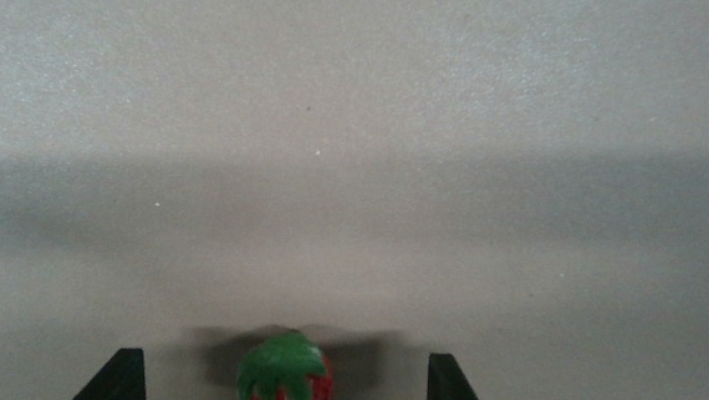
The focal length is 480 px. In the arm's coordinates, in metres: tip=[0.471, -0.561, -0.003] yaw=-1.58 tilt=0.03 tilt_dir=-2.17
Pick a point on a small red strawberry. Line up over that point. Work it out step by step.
Small red strawberry: at (285, 395)
Where the gripper would land: (287, 379)
Error right in the picture ≈ 0.001 m
Error up in the picture ≈ 0.006 m (measured in the arm's xy plane; from this camera angle, the point appears below the landing spot)
Picture right, in the arm's axes = (cos(yaw), sin(yaw)) = (cos(-1.58), sin(-1.58)) = (-0.009, -1.000)
Picture up, in the arm's axes = (-sin(yaw), cos(yaw)) = (1.000, -0.009)
Move = error right × picture right + error up × picture up = 0.001 × (-0.009, -1.000) + 0.006 × (1.000, -0.009) = (0.006, -0.001) m
Target = tip + move = (0.471, -0.561) + (0.006, -0.001) = (0.477, -0.562) m
Distance to move = √(0.006² + (-0.001)²) = 0.006 m
Lined up before moving (within 0.02 m)? 0.006 < 0.02, so yes
